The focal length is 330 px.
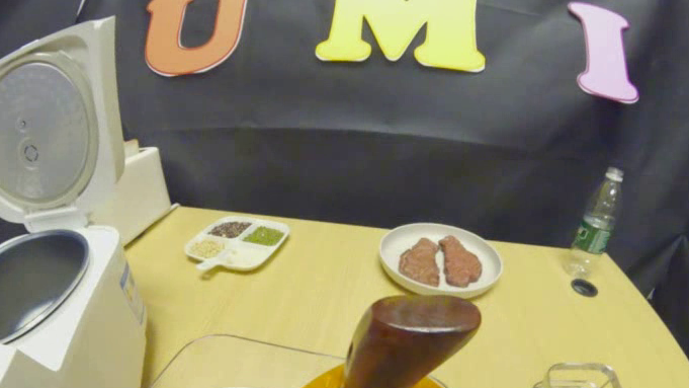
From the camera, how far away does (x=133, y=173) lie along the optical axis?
524mm

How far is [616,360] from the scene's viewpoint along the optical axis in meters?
0.256

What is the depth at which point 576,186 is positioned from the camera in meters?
0.620

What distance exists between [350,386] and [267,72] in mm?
700

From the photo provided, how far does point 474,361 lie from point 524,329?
0.102m

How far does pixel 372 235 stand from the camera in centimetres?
60.1

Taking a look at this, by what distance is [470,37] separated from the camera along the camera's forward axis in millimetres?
590

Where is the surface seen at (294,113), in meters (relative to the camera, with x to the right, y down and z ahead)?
(-0.106, -0.196, 0.675)

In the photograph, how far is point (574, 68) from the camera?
21.72 inches

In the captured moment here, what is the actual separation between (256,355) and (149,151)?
0.508 metres

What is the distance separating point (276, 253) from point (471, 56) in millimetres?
592

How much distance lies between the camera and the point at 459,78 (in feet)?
2.014

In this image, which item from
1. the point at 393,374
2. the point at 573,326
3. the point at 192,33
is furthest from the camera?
the point at 192,33

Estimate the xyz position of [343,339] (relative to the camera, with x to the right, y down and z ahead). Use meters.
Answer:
(-0.003, 0.190, 0.342)

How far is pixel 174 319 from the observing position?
0.356 metres

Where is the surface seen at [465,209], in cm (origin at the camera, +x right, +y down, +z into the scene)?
(26.6, 3.3, 68.0)

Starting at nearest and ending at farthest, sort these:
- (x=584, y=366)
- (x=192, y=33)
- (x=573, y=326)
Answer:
(x=584, y=366)
(x=573, y=326)
(x=192, y=33)

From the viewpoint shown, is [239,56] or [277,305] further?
[239,56]

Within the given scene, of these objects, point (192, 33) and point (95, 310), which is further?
point (192, 33)

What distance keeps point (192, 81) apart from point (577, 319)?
0.913 m

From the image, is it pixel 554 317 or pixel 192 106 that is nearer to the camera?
pixel 554 317

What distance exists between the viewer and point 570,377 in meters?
0.248

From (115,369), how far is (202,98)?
0.650 meters
